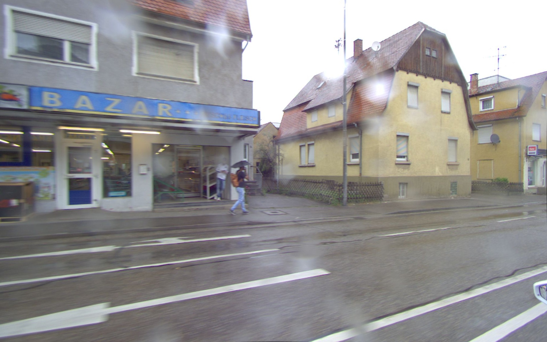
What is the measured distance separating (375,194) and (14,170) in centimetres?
1475

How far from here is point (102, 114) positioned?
26.6 feet

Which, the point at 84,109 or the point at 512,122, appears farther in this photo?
the point at 512,122

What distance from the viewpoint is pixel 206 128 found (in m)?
9.58

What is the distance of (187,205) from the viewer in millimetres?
10307

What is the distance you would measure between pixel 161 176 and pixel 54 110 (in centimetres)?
433

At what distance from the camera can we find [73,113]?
781 cm

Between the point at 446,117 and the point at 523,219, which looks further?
the point at 446,117

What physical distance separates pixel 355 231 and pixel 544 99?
24843 millimetres

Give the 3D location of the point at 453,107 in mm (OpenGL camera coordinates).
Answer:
(11958, 4210, -18810)

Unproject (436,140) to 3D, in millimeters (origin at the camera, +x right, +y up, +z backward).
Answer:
(10304, 1987, -17952)

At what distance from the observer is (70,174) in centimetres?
898

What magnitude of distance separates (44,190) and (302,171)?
16.4 m

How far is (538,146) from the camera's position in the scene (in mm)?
25334

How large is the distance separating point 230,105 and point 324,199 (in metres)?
7.01

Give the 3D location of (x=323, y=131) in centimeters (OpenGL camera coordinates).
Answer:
(335, 279, -1977)

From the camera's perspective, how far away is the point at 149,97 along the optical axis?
28.6 ft

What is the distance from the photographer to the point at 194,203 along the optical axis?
10.7 meters

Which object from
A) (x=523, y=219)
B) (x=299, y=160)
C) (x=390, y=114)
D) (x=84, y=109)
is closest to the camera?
(x=84, y=109)

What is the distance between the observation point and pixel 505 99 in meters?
25.0

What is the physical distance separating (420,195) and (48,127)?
726 inches

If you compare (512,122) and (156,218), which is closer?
(156,218)

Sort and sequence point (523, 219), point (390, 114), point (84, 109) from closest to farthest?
point (84, 109), point (523, 219), point (390, 114)
